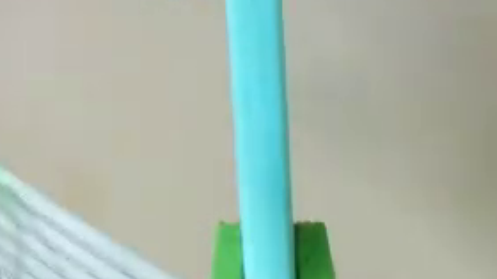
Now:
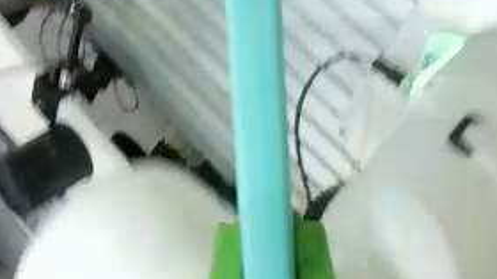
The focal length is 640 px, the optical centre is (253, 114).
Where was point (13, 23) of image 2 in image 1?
out of view
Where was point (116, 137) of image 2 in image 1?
out of view
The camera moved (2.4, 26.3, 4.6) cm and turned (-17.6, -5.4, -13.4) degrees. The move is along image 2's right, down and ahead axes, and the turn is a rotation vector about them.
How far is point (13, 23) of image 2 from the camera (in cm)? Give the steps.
In image 1: out of view, so can't triangulate
Estimated depth ≈ 80.6 cm
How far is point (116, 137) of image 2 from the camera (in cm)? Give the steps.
In image 1: out of view, so can't triangulate
Estimated depth ≈ 77.4 cm
